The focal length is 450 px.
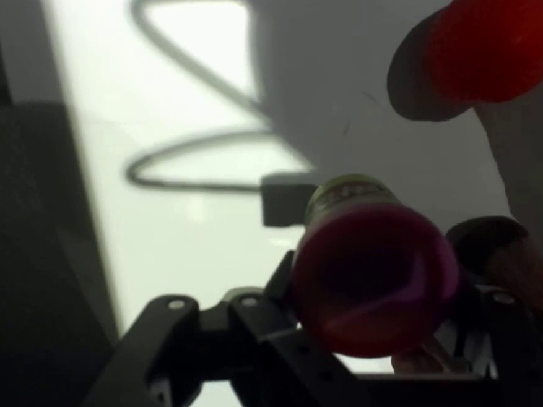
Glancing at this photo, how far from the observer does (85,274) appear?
0.872 feet

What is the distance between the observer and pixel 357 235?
0.132 m

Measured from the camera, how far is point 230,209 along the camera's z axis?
0.239m

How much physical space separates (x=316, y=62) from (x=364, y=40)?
22mm

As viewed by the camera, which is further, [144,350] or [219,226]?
[219,226]

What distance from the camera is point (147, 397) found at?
0.087 meters

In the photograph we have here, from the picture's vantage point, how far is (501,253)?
0.674ft

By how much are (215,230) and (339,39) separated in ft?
0.376

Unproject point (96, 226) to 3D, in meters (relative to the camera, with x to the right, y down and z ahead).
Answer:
(-0.096, 0.012, 0.250)

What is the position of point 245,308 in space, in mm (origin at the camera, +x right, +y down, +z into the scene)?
(-7, 28, 120)

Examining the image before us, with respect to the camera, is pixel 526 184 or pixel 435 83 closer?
pixel 435 83

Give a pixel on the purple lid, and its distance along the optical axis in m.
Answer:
(373,259), 0.132 m

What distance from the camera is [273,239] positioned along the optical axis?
244 mm

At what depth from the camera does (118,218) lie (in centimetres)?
24.7

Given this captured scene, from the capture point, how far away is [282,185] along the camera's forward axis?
230mm

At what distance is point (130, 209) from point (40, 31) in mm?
93

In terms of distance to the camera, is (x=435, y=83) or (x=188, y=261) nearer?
(x=435, y=83)

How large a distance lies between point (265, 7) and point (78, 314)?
21.4 cm
